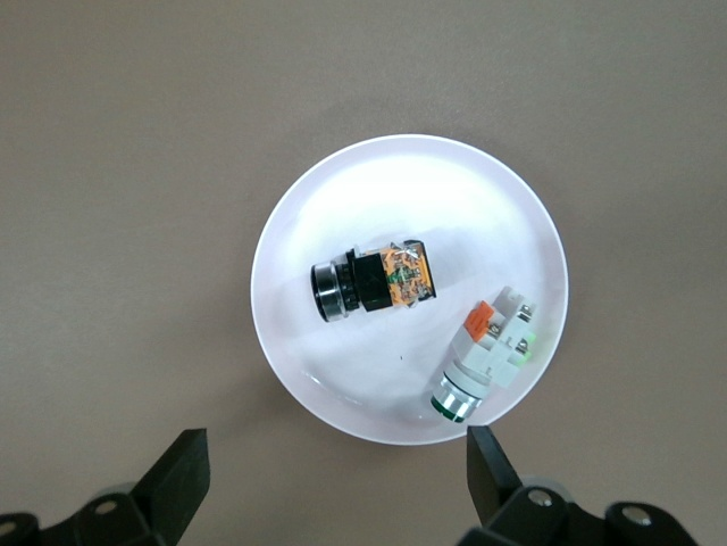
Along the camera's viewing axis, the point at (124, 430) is 11.8 inches out.
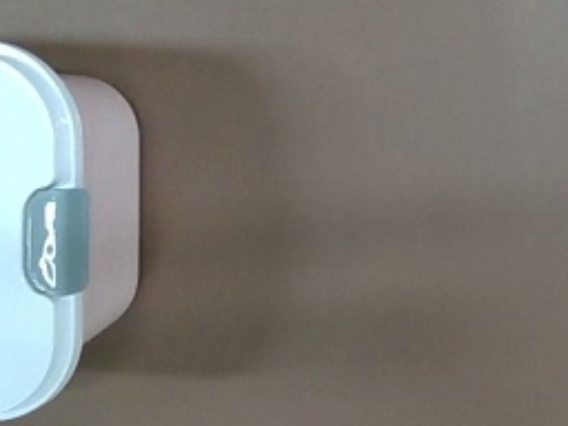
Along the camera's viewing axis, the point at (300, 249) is 26.6 inches out.
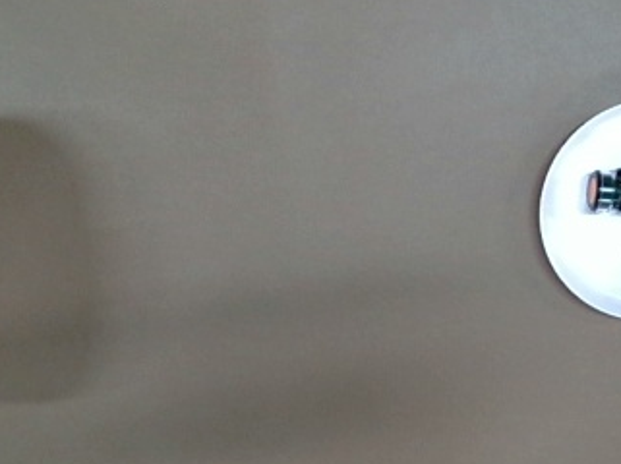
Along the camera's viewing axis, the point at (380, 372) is 26.1 inches out.
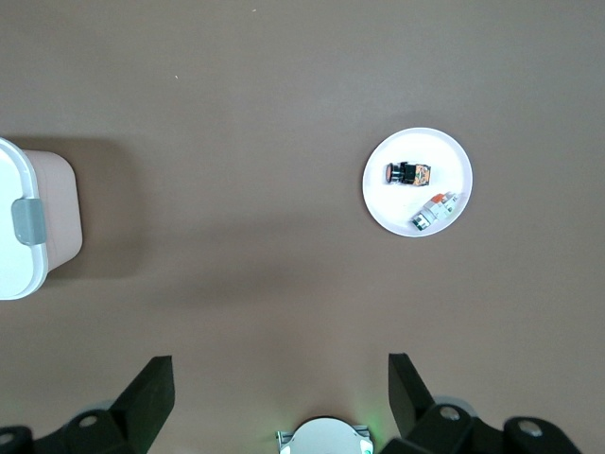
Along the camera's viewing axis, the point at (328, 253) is 26.2 inches out.
